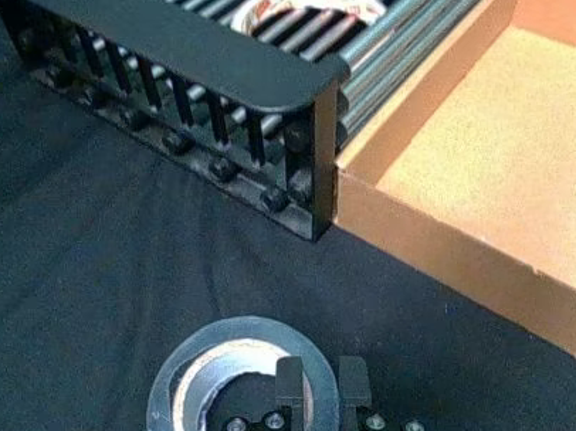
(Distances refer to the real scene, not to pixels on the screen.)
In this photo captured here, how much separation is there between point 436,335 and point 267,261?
7.7 centimetres

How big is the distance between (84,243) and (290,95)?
132 mm

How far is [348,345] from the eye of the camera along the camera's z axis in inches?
8.62

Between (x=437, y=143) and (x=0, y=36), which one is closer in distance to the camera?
(x=437, y=143)

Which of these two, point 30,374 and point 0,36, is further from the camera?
point 0,36

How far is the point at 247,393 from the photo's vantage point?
0.204 m

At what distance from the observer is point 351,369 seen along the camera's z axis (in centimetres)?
17.3

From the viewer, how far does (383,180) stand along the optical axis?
0.270 metres

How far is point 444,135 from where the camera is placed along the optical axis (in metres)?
0.287

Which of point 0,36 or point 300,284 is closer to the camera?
point 300,284

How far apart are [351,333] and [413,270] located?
0.041 meters

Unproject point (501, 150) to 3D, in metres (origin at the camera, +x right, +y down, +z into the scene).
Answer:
(0.107, -0.033, 0.277)

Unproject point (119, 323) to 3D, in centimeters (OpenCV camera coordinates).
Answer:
(-6.9, 4.4, 23.0)

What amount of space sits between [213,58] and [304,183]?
0.063m

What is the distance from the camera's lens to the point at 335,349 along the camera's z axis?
0.715 feet

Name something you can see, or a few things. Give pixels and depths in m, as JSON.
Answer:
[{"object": "silver tape", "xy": [186, 382], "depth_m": 0.196}]

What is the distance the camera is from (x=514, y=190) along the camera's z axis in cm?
26.0

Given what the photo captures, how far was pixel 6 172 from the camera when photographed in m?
0.289
